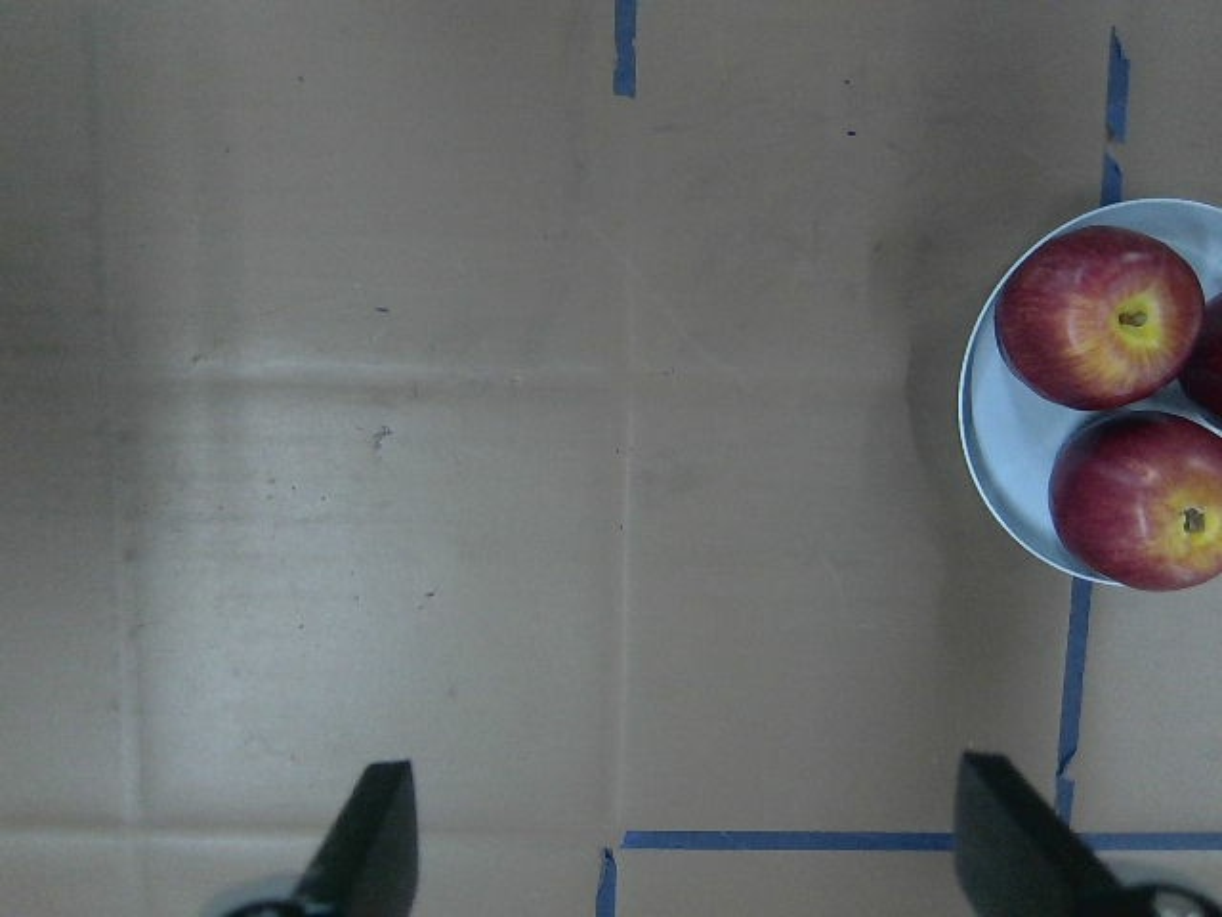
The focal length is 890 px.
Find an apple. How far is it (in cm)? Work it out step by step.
Pixel: (1100, 310)
Edge pixels: (1068, 406), (1126, 230)
Apparent span = sqrt((1126 - 1068)^2 + (406 - 230)^2) = 185 px
Actual span ≈ 7.5 cm
Distance = focal length * actual span / apparent span = 890 * 7.5 / 185 = 36.1 cm
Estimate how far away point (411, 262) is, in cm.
42.6
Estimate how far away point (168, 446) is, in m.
0.434
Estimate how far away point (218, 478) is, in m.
0.436
